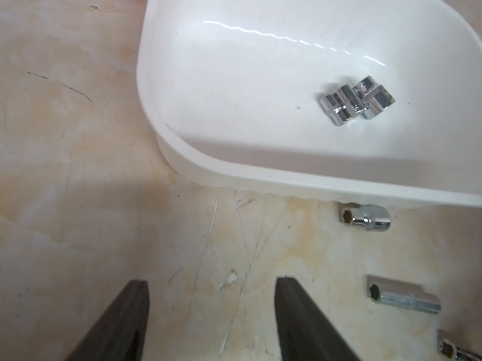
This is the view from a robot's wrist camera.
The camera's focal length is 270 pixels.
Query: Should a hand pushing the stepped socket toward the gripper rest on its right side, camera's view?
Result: yes
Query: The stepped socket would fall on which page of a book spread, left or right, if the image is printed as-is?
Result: right
